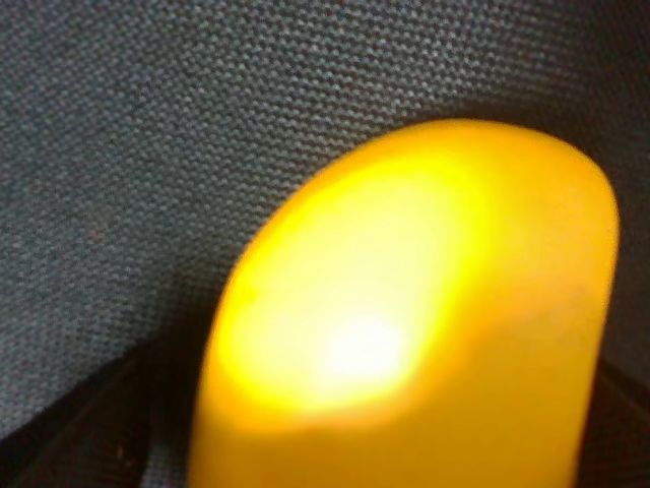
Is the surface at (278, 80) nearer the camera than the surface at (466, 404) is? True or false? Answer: False
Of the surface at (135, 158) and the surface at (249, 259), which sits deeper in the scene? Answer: surface at (135, 158)
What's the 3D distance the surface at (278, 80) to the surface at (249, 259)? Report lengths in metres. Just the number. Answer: 0.037
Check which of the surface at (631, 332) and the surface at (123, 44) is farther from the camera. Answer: surface at (631, 332)
